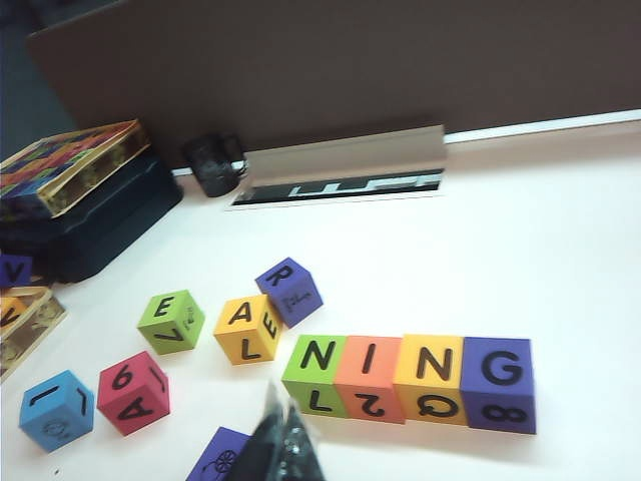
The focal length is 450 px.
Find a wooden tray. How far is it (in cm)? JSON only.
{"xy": [25, 321], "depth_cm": 65.2}
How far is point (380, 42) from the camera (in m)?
0.68
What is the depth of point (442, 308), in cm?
49.1
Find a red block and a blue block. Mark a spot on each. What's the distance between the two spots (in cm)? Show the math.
Red block: at (133, 392), depth ≈ 46.0 cm
Blue block: at (56, 409), depth ≈ 47.6 cm
Offset in the image plane ≈ 9.0 cm
Depth offset = 47.6 − 46.0 = 1.6 cm
Distance = √(offset in the image plane² + depth offset²) = √(9.0² + 1.6²) = 9.1 cm
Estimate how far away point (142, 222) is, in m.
0.84
